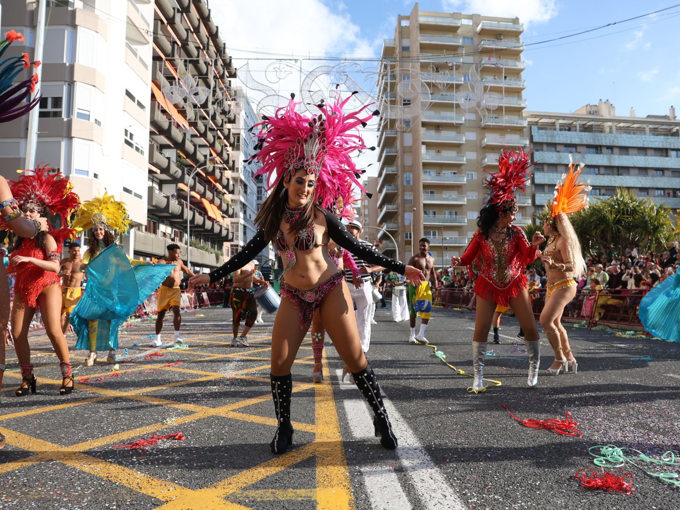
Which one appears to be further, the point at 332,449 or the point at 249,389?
the point at 249,389

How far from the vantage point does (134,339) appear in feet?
34.0

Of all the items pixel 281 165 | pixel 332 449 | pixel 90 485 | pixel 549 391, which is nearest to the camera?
pixel 90 485

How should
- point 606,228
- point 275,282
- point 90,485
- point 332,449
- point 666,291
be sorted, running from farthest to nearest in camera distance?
point 606,228 > point 275,282 > point 666,291 > point 332,449 > point 90,485

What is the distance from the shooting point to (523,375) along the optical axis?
625cm

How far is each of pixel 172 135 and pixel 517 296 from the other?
40082mm

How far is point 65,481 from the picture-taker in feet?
9.02

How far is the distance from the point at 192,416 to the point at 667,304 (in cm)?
570

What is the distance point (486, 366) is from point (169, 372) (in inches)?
165

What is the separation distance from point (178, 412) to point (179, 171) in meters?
41.3

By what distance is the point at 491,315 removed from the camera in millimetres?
5377

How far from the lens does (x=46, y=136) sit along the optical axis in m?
27.2

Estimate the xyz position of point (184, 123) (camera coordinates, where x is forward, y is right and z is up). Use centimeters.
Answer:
(4579, -1412, 1189)

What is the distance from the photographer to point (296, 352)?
3.25 metres

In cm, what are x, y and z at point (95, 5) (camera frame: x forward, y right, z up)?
(2910, -1408, 1436)

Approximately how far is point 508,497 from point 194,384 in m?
3.95

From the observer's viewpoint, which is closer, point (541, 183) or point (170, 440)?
point (170, 440)

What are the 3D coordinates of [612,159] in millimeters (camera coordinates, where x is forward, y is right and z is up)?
(75436, 40441, 14164)

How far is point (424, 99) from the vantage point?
50.8 feet

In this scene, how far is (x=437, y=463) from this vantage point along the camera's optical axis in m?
2.99

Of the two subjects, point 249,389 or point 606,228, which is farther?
point 606,228

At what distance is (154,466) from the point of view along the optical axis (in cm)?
299

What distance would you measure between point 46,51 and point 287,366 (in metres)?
31.2
